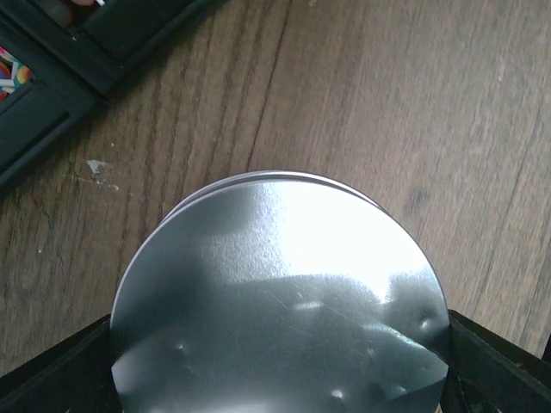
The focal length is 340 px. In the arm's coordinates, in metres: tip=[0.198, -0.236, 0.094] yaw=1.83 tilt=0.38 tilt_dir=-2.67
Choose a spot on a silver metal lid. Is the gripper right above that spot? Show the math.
Silver metal lid: at (278, 296)
Spot straight below the gripper: (281, 332)
Gap right in the picture: about 0.001 m
Gap up in the picture: about 0.016 m
Picture right, in the arm's axes = (cos(yaw), sin(yaw)) = (cos(1.83), sin(1.83)) = (-0.256, 0.967)
Picture up, in the arm's axes = (-sin(yaw), cos(yaw)) = (-0.967, -0.256)
Move = gap right * picture right + gap up * picture up = 0.001 * (-0.256, 0.967) + 0.016 * (-0.967, -0.256) = (-0.016, -0.003) m
New position = tip + move = (0.198, -0.236) + (-0.016, -0.003) = (0.182, -0.239) m
Length of the move = sqrt((-0.016)^2 + (-0.003)^2) = 0.016 m
Lined up (within 0.02 m)? 0.016 < 0.02, so yes
